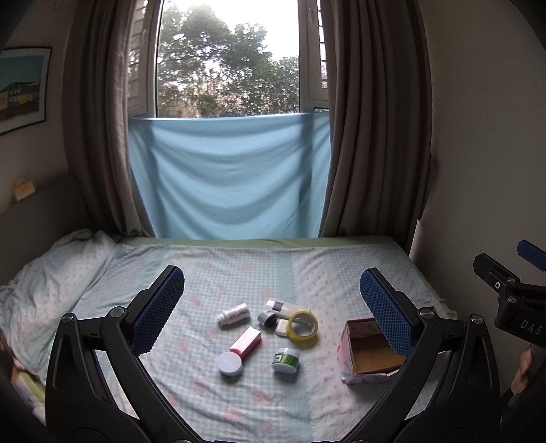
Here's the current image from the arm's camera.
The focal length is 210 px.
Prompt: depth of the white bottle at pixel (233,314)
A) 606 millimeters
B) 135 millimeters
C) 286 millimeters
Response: A

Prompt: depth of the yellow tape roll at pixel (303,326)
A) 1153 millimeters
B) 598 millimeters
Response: B

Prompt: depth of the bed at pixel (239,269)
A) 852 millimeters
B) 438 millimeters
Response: A

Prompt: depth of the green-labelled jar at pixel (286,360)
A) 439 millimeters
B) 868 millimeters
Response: A

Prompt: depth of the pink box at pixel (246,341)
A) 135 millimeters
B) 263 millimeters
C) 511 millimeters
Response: C

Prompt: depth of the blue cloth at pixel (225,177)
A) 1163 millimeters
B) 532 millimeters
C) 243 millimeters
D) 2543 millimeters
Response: A

